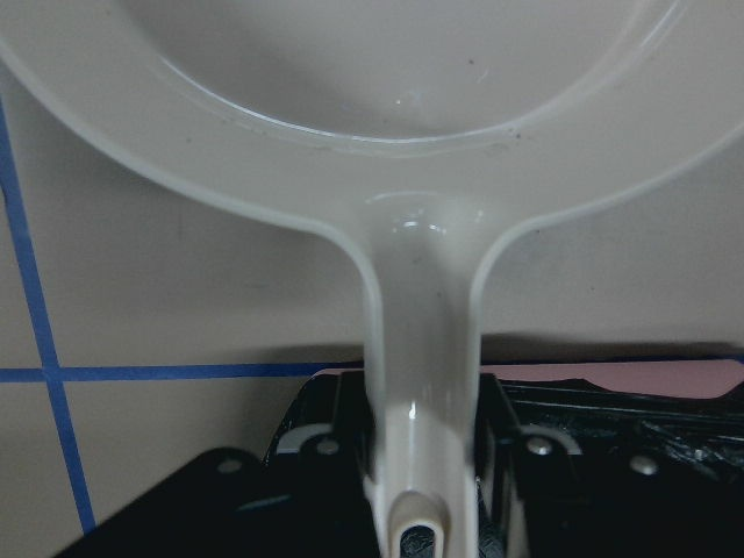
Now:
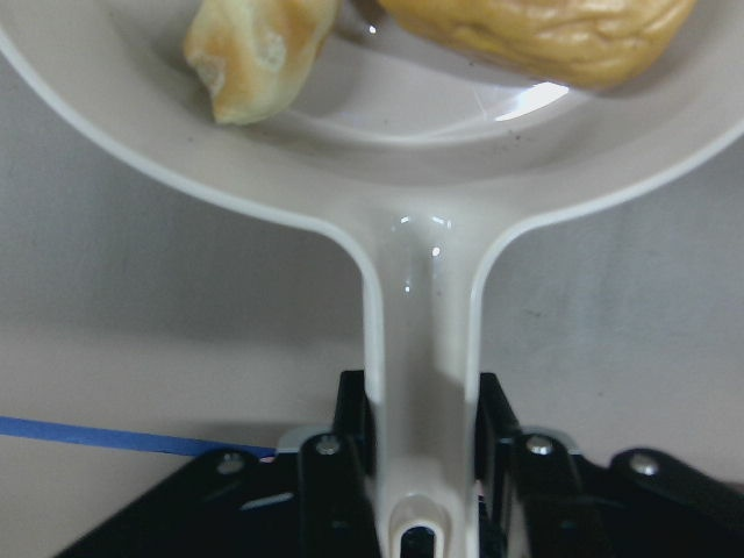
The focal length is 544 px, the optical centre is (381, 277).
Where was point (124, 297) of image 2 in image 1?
[180, 257]
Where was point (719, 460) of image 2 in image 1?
[695, 314]
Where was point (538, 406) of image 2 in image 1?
[544, 293]
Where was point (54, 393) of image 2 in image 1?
[138, 344]
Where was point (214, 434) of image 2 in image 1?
[277, 355]
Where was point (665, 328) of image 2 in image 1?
[648, 213]
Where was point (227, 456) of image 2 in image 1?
on the gripper
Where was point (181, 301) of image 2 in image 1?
[230, 254]
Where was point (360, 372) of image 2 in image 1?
on the gripper
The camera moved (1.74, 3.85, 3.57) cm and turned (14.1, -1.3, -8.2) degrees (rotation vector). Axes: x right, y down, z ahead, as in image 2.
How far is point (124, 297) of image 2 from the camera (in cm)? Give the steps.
In image 1: (180, 257)
Lens distortion: small
Without the rotation = (180, 257) rotated by (-14.1, 1.3, 8.2) degrees = (186, 364)
Shift in y = 364 − 297 = 67 px
Pixels from centre = 364 − 277 = 87 px
Depth = (focal length × move down − pixels from centre × move ahead) / shift = (544 × 3.85 − 87 × 3.57) / 67 = (2094.4 − 310.59) / 67 = 1783.81 / 67 = 26.6 cm
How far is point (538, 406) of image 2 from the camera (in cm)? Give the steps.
In image 1: (544, 293)
Lens distortion: small
Without the rotation = (544, 293) rotated by (-14.1, 1.3, 8.2) degrees = (551, 457)
Shift in y = 457 − 406 = 51 px
Pixels from centre = 457 − 277 = 180 px
Depth = (focal length × move down − pixels from centre × move ahead) / shift = (544 × 3.85 − 180 × 3.57) / 51 = (2094.4 − 642.6) / 51 = 1451.8 / 51 = 28.5 cm
